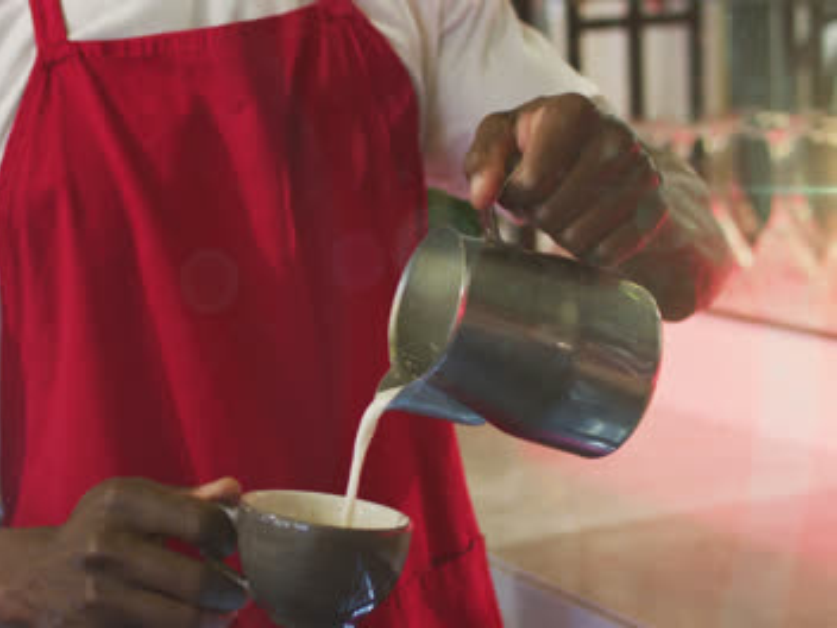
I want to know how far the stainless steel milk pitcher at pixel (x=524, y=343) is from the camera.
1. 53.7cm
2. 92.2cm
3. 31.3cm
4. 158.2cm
2. 92.2cm
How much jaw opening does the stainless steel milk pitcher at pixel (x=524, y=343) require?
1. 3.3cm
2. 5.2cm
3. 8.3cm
3. 8.3cm
